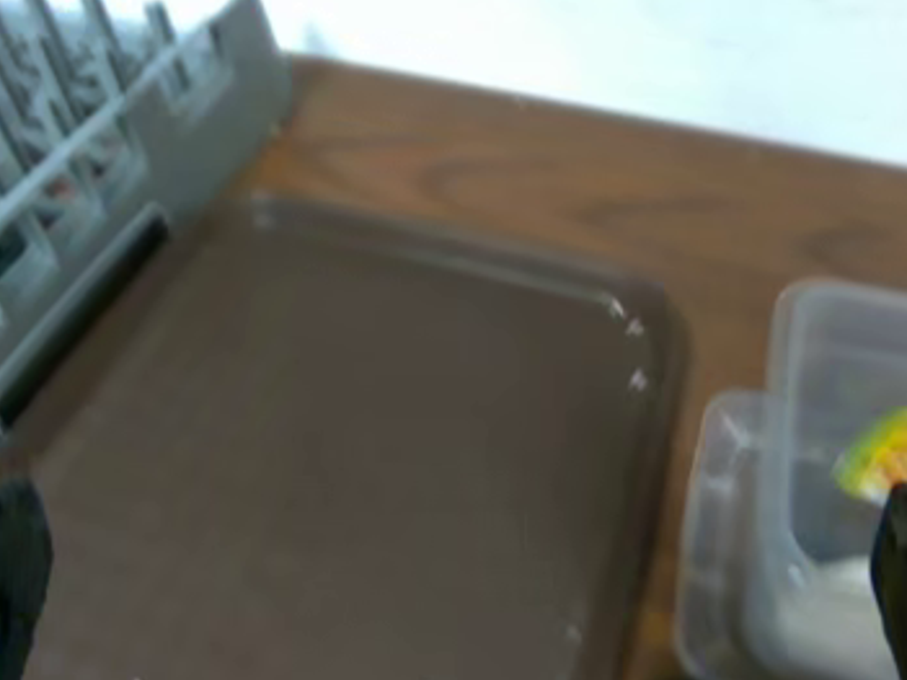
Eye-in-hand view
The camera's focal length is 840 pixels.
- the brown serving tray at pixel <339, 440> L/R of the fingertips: Left
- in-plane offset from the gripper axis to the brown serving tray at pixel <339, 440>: Left 5.6 centimetres, down 18.6 centimetres
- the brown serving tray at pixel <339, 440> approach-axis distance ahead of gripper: 26.2 centimetres
